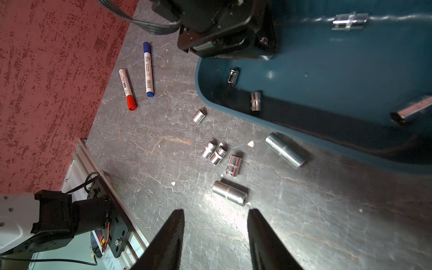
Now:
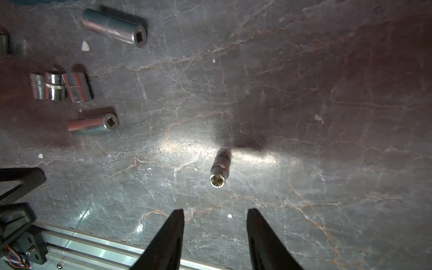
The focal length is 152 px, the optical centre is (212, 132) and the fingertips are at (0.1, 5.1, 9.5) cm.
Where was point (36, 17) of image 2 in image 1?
[229, 115]
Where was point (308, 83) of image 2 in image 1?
out of view
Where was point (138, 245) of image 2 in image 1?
out of view
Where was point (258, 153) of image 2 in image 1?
out of view
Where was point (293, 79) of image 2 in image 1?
out of view
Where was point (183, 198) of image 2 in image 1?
out of view
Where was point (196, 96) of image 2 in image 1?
[329, 225]
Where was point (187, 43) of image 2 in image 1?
[339, 185]
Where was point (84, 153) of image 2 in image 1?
[205, 202]
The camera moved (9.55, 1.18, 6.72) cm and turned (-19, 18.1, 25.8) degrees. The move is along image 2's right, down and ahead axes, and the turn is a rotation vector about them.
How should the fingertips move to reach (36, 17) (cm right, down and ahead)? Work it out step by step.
Match in image 1: (229, 115)
Lens distortion: small
With the camera's turn undone = (229, 115) rotated by (19, -18.1, -25.8) degrees = (158, 65)
Disparity in x = 158 - 36 = 122 px
Pixels from centre = 158 - 212 = -54 px
Depth = (focal length * move right - pixels from centre * move ahead) / disparity = (152 * 9.55 - (-54) * 6.72) / 122 = (1451.6 - (-362.88)) / 122 = 1814.48 / 122 = 14.9 cm
Right of the camera ~ -17.4 cm
Down from the camera ~ -10.6 cm
From the fingertips = (right, down, depth) - fingertips = (-17.4, -10.6, 14.9) - (0.1, 5.1, 9.5) = (-17.5, -15.7, 5.4) cm
Would closing now pinch that exact spot? no
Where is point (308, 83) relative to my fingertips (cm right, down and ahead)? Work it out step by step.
Match in image 1: out of view, so can't triangulate
Depth by eye ~ 11.8 cm
Right of the camera ~ 7.5 cm
Down from the camera ~ -3.6 cm
From the fingertips = (right, down, depth) - fingertips = (7.5, -3.6, 11.8) - (0.1, 5.1, 9.5) = (7.4, -8.7, 2.3) cm
Would closing now pinch that exact spot? no
